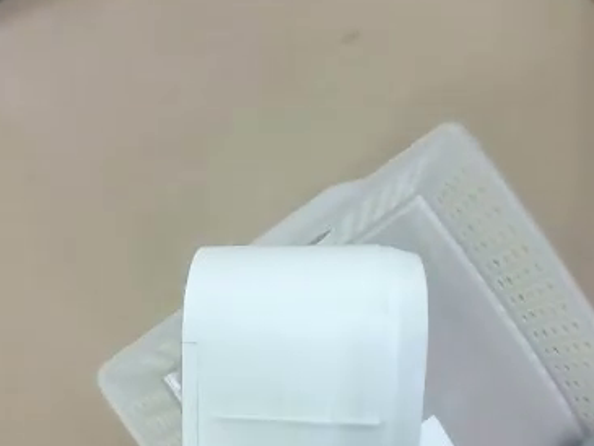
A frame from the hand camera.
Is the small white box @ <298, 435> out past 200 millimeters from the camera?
no
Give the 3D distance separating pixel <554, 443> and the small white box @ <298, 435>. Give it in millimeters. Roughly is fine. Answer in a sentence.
From pixel <554, 443> to the small white box @ <298, 435> it is 263 millimeters.
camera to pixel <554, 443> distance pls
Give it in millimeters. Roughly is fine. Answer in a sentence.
Looking through the camera, pixel <554, 443> is about 299 millimeters away.
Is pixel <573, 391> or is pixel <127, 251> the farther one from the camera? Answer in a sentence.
From the camera's viewpoint, the farther of pixel <573, 391> and pixel <127, 251> is pixel <127, 251>.
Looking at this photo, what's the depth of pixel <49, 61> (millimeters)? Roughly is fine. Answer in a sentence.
Pixel <49, 61> has a depth from the camera of 402 millimeters.
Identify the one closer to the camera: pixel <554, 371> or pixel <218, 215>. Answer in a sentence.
Looking at pixel <554, 371> and pixel <218, 215>, the camera sits closer to pixel <554, 371>.
